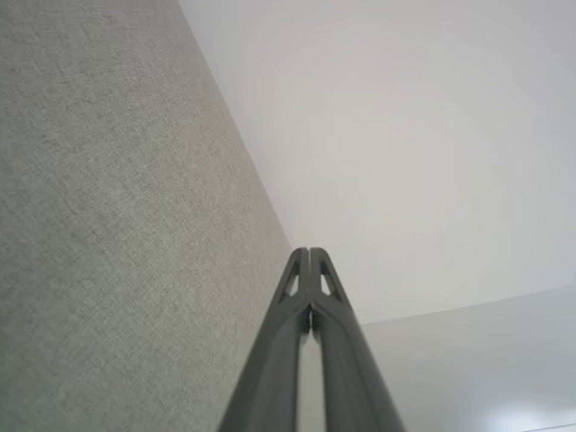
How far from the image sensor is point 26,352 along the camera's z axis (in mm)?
136

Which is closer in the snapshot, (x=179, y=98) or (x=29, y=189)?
(x=29, y=189)

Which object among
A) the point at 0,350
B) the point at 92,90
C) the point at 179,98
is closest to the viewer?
the point at 0,350

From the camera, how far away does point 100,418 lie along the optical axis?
0.517ft

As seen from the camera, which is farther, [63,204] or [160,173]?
[160,173]

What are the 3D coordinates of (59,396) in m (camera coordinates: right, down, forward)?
(-0.107, 0.085, 0.144)

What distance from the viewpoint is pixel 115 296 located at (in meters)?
0.180

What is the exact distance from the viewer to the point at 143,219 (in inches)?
8.35

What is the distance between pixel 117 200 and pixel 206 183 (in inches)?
4.12

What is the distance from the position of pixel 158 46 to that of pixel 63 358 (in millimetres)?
269

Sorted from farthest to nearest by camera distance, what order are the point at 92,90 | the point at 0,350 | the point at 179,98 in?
the point at 179,98
the point at 92,90
the point at 0,350

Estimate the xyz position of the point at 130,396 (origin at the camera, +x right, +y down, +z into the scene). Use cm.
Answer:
(-8.9, 10.2, 17.4)

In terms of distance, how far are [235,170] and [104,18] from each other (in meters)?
0.187

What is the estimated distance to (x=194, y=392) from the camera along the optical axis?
0.708 ft

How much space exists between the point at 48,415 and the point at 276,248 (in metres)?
0.298

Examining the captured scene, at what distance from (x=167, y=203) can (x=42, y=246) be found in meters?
0.093

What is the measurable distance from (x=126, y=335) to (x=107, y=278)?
3.5 cm

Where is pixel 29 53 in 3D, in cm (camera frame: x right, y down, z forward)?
(-14.3, -9.0, 16.5)

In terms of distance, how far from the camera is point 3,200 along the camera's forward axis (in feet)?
0.462

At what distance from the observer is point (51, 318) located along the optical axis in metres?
0.148

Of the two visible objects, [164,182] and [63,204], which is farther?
[164,182]

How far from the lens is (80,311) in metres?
0.161

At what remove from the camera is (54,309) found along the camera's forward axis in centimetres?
15.0
